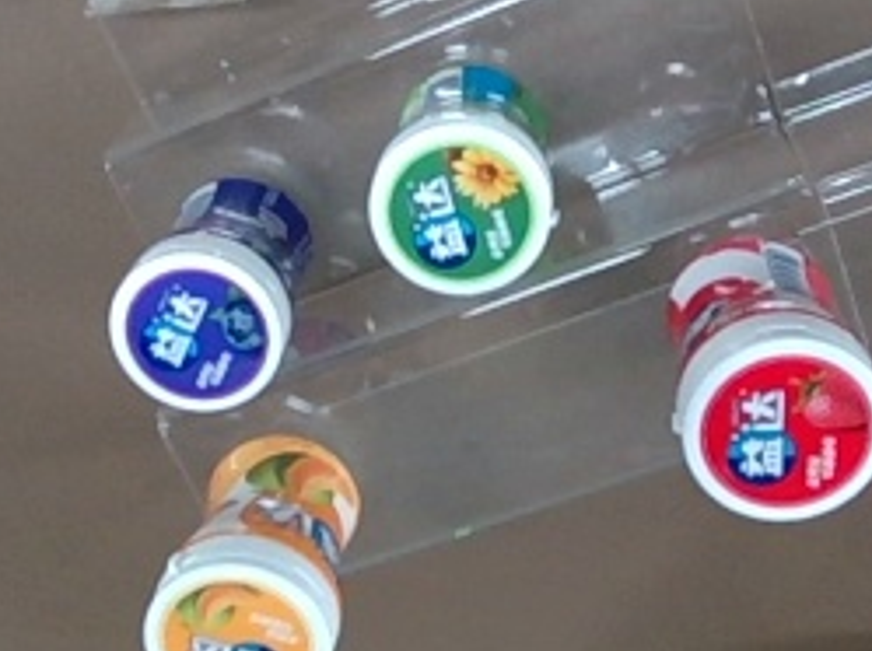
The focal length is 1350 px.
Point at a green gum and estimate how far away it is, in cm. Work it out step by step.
Position in the image: (464, 197)
Edges: (372, 180), (551, 180)
Size in the image = 551 - 372 = 179 px
True size ≈ 5.3 cm
Depth = focal length * true size / size in the image = 1350 * 5.3 / 179 = 40.0 cm
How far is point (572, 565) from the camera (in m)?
0.65
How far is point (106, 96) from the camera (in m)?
0.58
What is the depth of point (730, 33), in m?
0.55
